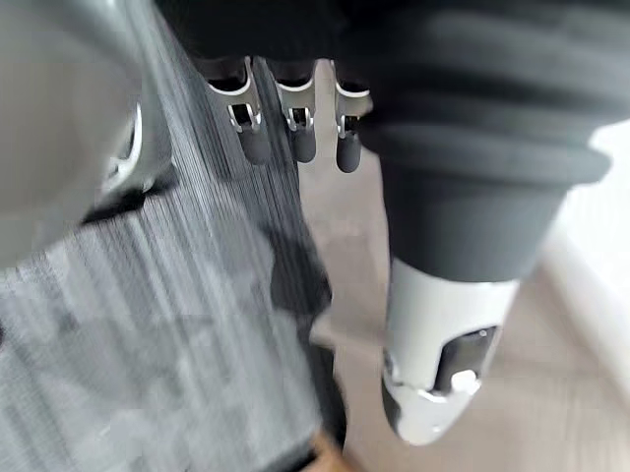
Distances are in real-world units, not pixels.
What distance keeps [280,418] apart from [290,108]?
0.780m

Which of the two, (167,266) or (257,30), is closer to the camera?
(257,30)

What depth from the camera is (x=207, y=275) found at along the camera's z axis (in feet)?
2.086

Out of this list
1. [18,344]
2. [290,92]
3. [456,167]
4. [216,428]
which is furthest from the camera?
[216,428]

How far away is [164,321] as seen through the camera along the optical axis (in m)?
0.605

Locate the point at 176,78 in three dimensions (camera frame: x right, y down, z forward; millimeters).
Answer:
(-278, -317, 566)

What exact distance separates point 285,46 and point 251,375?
0.743 metres

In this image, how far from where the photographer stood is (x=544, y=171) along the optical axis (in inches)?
2.07

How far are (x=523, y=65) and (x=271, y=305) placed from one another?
0.704 metres

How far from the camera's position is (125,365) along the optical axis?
1.899 feet

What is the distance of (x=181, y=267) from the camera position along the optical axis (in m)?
0.610

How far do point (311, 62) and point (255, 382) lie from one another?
2.371 feet

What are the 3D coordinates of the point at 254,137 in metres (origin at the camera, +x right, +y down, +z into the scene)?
(-0.037, -0.058, 0.159)

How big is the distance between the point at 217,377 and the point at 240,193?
412 mm

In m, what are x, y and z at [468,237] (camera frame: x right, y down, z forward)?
(0.030, -0.002, 0.061)

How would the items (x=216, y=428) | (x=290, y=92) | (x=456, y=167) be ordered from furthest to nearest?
1. (x=216, y=428)
2. (x=290, y=92)
3. (x=456, y=167)

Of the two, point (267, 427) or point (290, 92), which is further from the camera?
point (267, 427)

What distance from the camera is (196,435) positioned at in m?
0.655

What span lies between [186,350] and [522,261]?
691mm

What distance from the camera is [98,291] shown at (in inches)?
21.54

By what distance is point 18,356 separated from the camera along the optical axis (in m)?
0.494

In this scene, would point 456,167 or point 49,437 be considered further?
point 49,437

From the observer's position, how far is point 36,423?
517 millimetres
